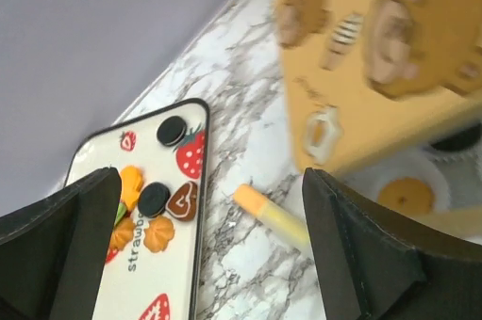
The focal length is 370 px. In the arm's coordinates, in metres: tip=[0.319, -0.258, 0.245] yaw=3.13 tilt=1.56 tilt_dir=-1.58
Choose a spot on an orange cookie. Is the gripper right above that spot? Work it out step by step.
Orange cookie: pixel (408, 197)
Spot straight below the gripper: (359, 306)
Offset right in the image ≈ 0.063 m
Offset up in the image ≈ 0.075 m
Image right, in the arm's axes = (cos(yaw), sin(yaw)) = (cos(3.13), sin(3.13)) = (-1.000, 0.012)
Image up, in the arm's axes = (-sin(yaw), cos(yaw)) = (-0.012, -1.000)
Move = offset right · image right + offset up · image up = 0.063 · (-1.000, 0.012) + 0.075 · (-0.012, -1.000) = (-0.064, -0.074) m
New position = tip + move = (0.319, -0.258) + (-0.064, -0.074) = (0.255, -0.332) m
Length of the move = √((-0.064)² + (-0.074)²) = 0.098 m
Lined up (within 0.02 m)? 0.098 ≥ 0.02, so no
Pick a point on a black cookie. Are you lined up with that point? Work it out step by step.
Black cookie: pixel (155, 195)
Spot straight below the gripper: (359, 306)
Offset right in the image ≈ -0.217 m
Offset up in the image ≈ 0.153 m
Image right, in the arm's axes = (cos(yaw), sin(yaw)) = (cos(3.13), sin(3.13)) = (-1.000, 0.012)
Image up, in the arm's axes = (-sin(yaw), cos(yaw)) = (-0.012, -1.000)
Move = offset right · image right + offset up · image up = -0.217 · (-1.000, 0.012) + 0.153 · (-0.012, -1.000) = (0.215, -0.156) m
New position = tip + move = (0.319, -0.258) + (0.215, -0.156) = (0.534, -0.414) m
Length of the move = √(0.215² + (-0.156)²) = 0.266 m
Lined up (within 0.02 m)? 0.266 ≥ 0.02, so no
